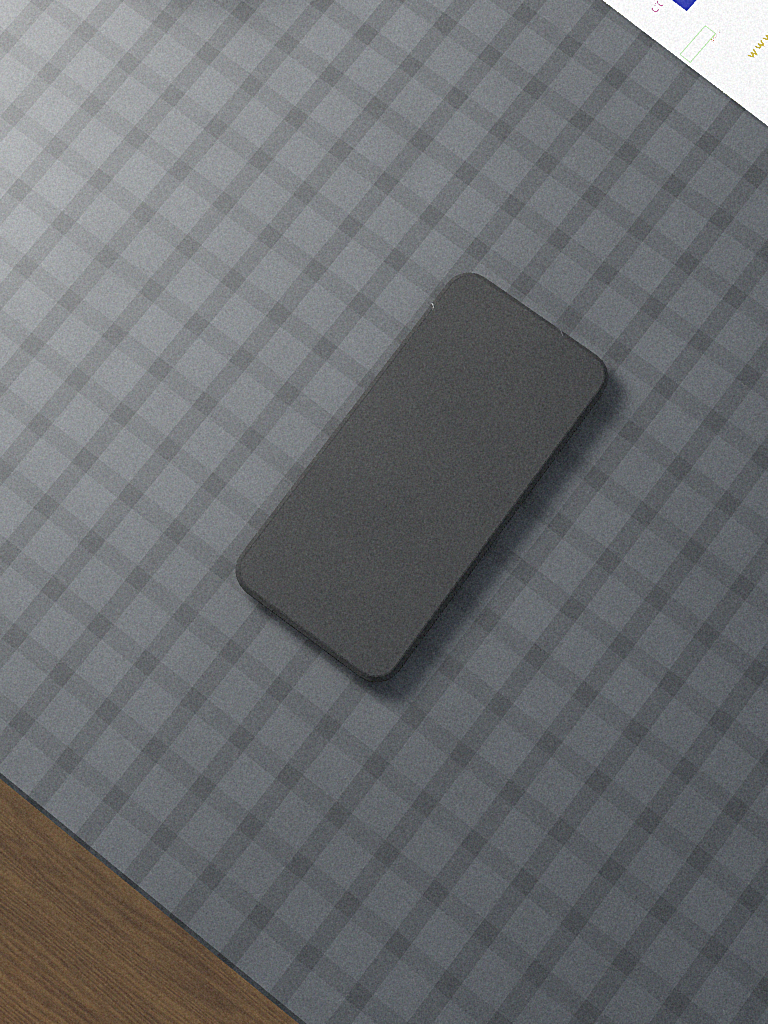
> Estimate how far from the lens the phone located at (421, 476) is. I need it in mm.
548 millimetres
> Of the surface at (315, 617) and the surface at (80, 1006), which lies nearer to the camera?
The surface at (315, 617)
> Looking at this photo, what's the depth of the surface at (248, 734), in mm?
540 millimetres
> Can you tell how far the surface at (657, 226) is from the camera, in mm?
572 millimetres
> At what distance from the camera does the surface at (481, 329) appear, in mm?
557 millimetres
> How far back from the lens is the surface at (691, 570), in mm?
548 millimetres
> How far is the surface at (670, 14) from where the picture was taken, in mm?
587 millimetres
